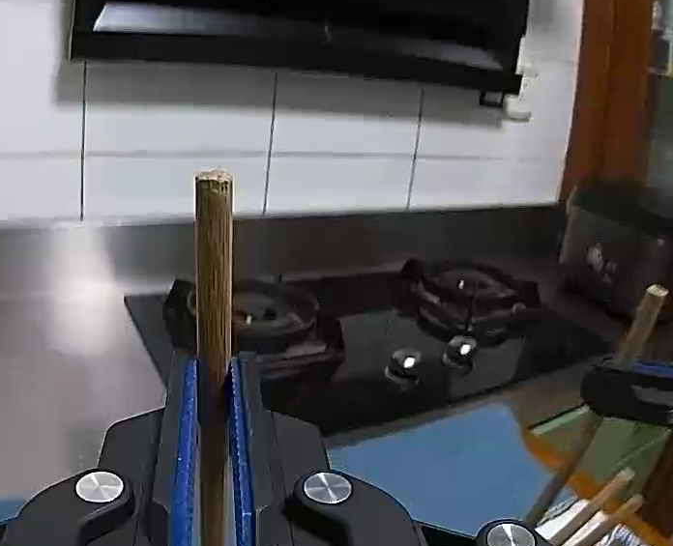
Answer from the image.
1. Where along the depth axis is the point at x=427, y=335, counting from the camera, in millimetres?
954
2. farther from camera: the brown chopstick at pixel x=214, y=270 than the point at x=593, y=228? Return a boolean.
False
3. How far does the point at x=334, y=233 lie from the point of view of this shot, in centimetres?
113.3
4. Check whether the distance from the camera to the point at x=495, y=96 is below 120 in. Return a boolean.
True
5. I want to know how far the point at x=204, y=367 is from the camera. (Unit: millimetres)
117
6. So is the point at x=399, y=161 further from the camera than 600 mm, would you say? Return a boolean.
True
